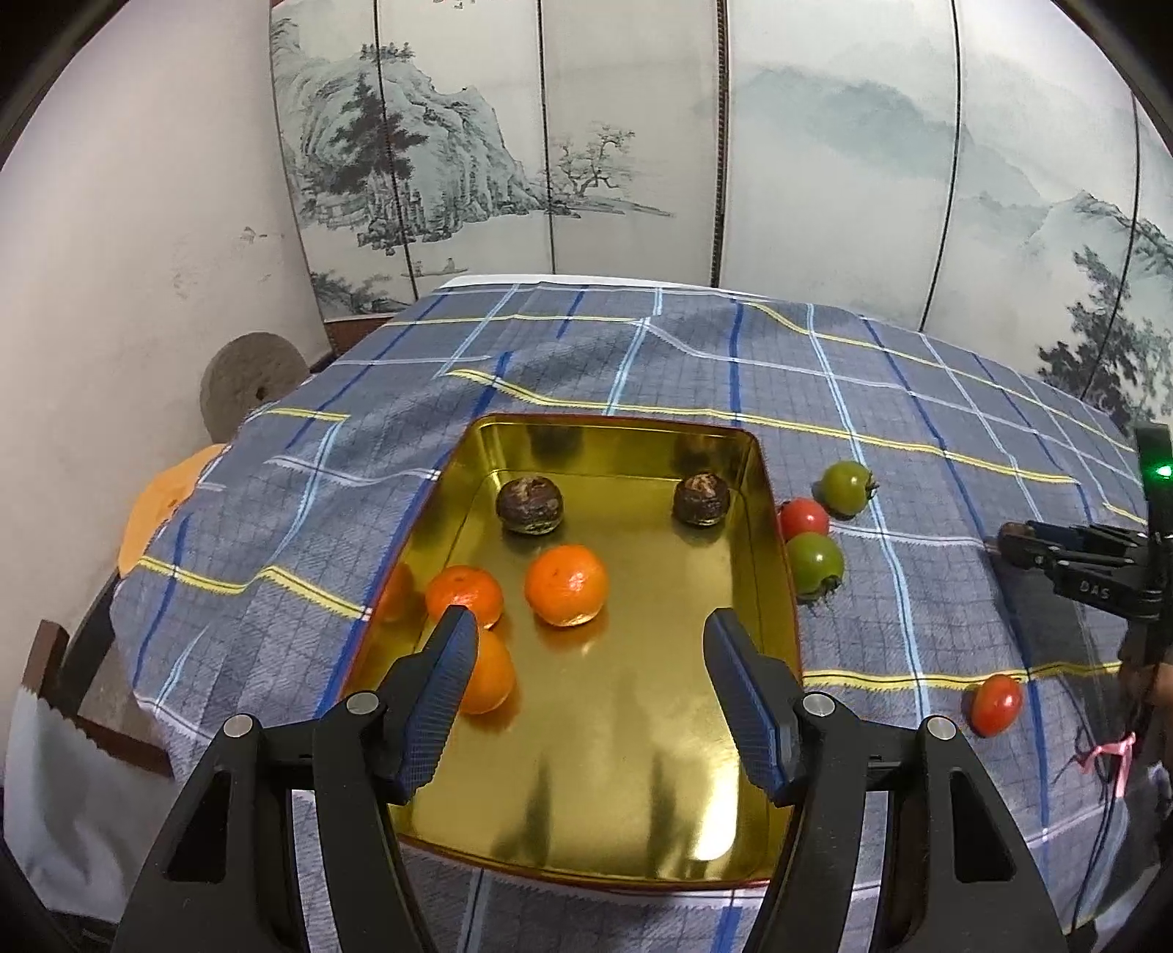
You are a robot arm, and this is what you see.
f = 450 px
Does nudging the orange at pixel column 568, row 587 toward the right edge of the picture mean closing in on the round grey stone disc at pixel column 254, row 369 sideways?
no
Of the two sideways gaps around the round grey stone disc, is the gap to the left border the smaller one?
yes
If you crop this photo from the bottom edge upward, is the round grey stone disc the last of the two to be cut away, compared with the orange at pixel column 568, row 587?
yes
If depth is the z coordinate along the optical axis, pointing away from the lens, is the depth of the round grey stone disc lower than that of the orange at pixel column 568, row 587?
no
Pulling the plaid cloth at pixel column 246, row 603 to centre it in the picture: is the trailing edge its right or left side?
left
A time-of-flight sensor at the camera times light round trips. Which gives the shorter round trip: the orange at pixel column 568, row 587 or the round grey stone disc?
the orange
